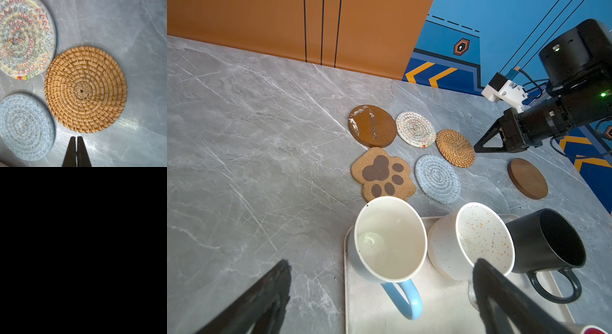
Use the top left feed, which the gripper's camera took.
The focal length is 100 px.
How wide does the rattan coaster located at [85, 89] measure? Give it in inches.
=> 4.2 in
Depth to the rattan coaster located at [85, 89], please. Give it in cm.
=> 12.8 cm
